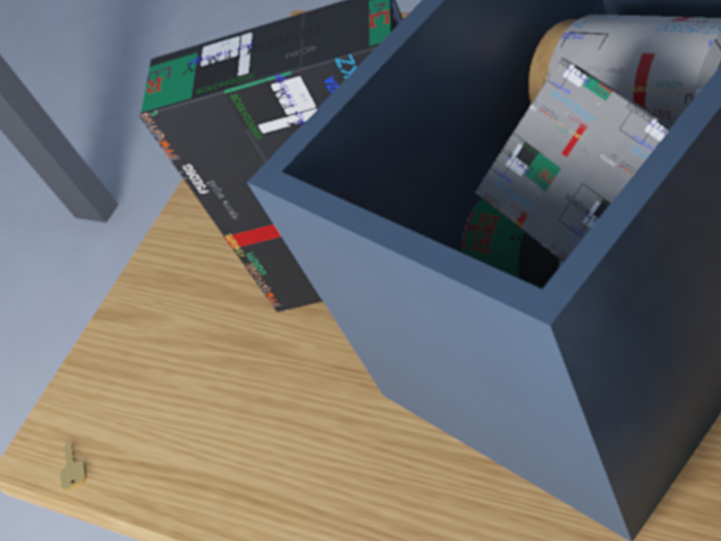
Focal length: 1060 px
[request] How much is the distance from the box at pixel x=570, y=158 to the key at pixel x=72, y=470? Answer in mm.
[reply] 441
[request] How much is the distance from the point at x=121, y=237 to the point at x=208, y=185? Answer in mm.
[reply] 1406
[request] How much is the distance from the point at x=25, y=71 to the point at x=529, y=95? Answer in mm.
[reply] 2135
[request] How much is the distance from the point at x=290, y=441 to the point at x=589, y=205? Answer in mm.
[reply] 291
[request] How far away does the point at x=529, y=95 sit from the point where this was shot? Answer in mm.
[reply] 667
